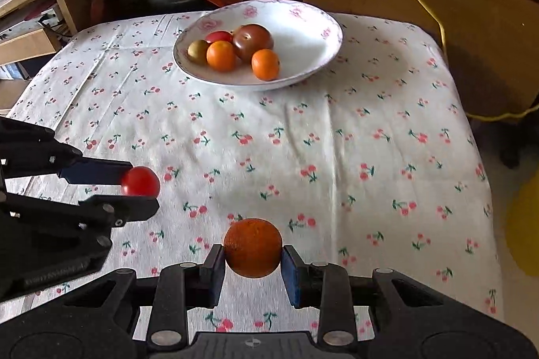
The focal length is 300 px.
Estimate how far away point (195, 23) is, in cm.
29.8
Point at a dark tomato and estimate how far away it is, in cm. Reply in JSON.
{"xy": [252, 38], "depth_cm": 25.2}
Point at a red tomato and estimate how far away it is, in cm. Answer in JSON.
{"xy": [139, 181], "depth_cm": 16.9}
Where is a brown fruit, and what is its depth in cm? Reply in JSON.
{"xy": [252, 242], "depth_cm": 12.5}
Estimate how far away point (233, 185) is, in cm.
21.3
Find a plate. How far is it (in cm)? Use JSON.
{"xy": [307, 36], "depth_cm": 29.0}
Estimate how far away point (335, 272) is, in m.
0.09
